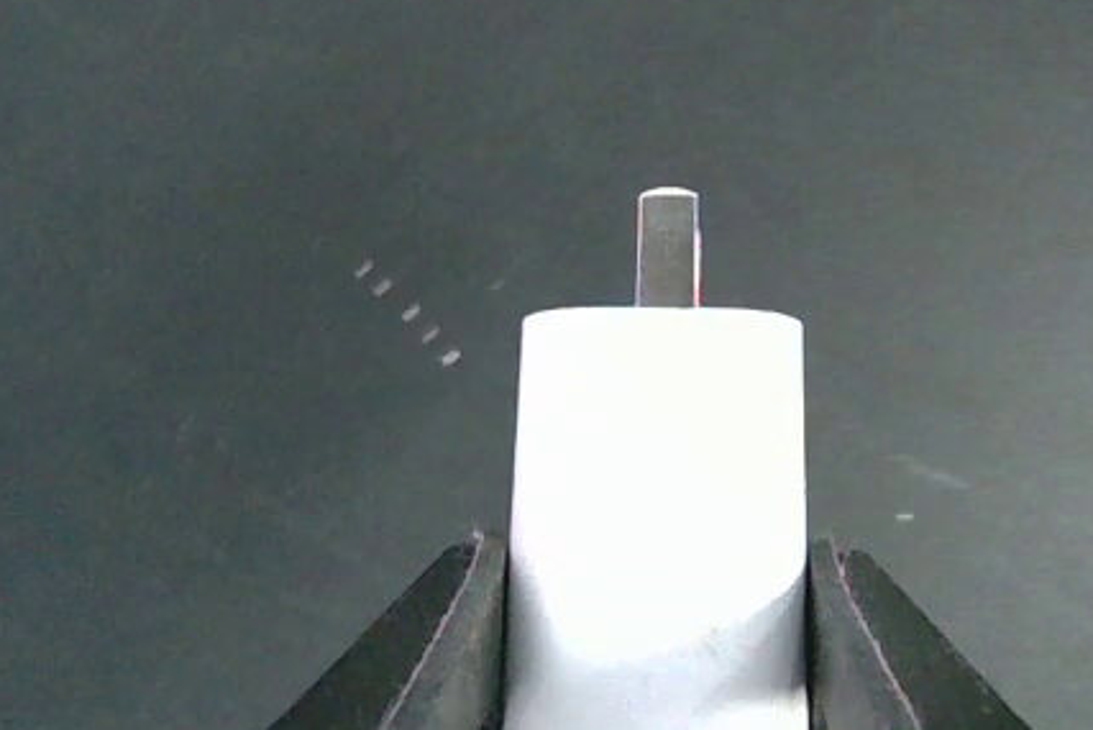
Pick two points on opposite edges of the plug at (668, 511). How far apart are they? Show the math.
Physical size ≈ 2.6 cm
Edges: (510, 510), (804, 513)
Size in the image = √((804 − 510)² + (513 − 510)²) = 294 px
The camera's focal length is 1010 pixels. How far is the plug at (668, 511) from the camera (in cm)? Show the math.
Distance = focal length × physical size ÷ size in the image = 1010 × 2.6 ÷ 294 = 8.9 cm
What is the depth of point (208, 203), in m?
0.219
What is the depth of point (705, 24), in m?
0.222
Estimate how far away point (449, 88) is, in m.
0.221
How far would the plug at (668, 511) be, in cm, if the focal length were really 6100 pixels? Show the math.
Distance = focal length × physical size ÷ size in the image = 6100 × 2.6 ÷ 294 = 53.9 cm
